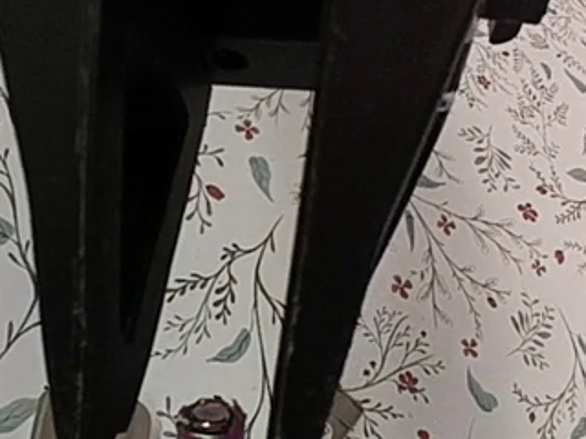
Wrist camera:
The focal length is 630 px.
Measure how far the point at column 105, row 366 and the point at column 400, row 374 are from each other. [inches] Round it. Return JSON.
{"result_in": 11}
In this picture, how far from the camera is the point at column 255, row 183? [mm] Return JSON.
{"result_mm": 359}
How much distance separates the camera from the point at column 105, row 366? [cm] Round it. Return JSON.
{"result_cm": 7}
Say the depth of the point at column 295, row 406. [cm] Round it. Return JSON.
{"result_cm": 7}
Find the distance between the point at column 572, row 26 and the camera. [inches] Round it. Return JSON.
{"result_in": 25}
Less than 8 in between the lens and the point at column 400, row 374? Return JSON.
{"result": false}
